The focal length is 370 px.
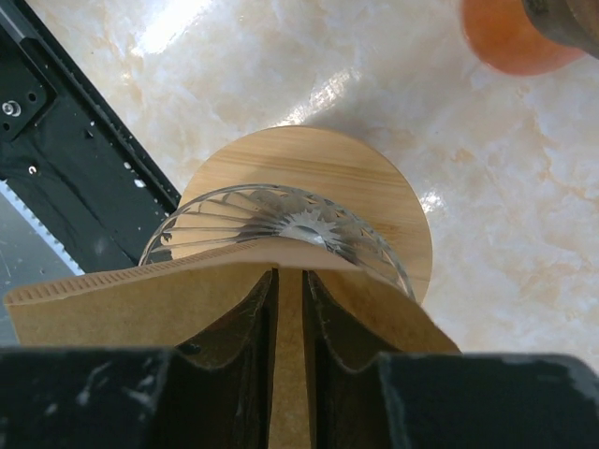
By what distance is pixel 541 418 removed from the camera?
0.101 ft

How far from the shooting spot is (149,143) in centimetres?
31.3

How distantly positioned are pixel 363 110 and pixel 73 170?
260 millimetres

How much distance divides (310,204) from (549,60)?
0.199m

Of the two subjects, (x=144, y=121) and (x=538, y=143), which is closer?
(x=538, y=143)

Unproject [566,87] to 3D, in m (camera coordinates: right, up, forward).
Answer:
(0.184, 0.096, 0.249)

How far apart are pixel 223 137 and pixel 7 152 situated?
207 millimetres

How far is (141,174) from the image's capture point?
32.3cm

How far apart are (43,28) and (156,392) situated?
37.3 centimetres

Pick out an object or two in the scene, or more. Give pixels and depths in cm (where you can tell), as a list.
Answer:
- tan-brown paper filter [140,304]: 11.6 cm
- clear ribbed dripper cone [243,220]
- tan wooden ring [360,178]

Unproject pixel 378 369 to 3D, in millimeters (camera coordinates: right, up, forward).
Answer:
(8, -14, 35)

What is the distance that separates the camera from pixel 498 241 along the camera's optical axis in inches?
11.52

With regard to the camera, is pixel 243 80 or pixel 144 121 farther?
pixel 144 121

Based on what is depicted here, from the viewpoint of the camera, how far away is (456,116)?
26.7 centimetres

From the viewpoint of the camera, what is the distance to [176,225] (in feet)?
0.541

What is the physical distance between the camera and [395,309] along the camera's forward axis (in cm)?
12.1

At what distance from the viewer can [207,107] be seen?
11.60 inches

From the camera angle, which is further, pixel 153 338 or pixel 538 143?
pixel 538 143
